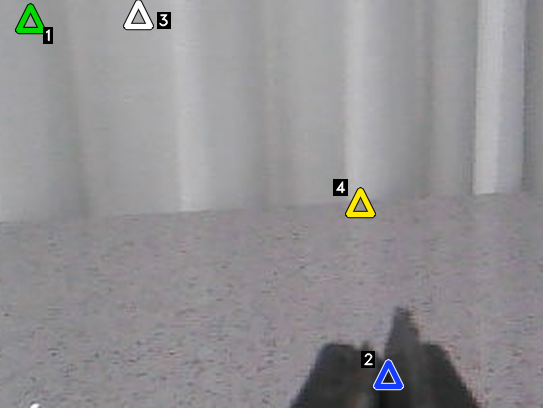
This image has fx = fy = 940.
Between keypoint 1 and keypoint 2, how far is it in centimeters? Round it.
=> 64cm
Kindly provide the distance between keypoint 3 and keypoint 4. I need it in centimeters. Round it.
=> 22cm
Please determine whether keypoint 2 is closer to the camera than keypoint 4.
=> Yes
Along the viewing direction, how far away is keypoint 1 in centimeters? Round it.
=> 71cm
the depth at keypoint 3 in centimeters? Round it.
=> 71cm
